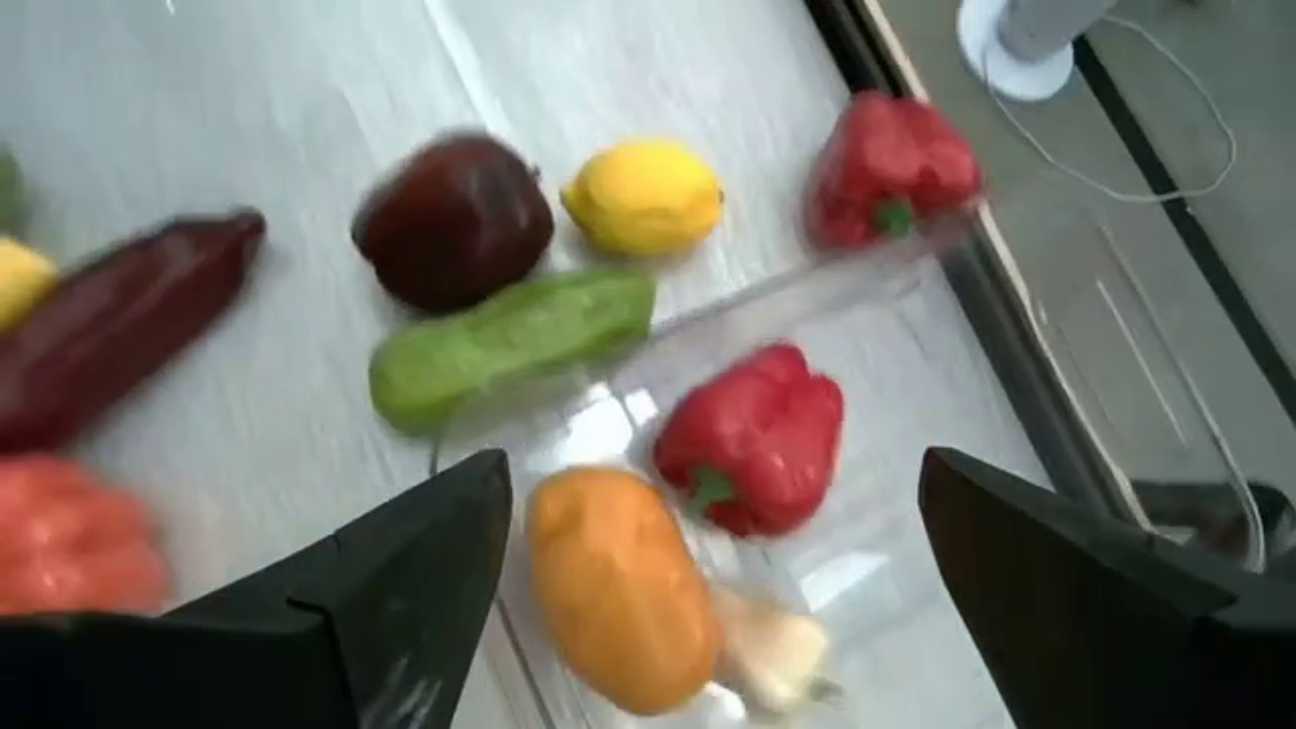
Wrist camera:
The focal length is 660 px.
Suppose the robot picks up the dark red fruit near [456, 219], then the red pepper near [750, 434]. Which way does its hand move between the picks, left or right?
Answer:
Right
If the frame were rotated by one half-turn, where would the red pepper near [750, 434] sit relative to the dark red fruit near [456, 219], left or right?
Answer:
Left
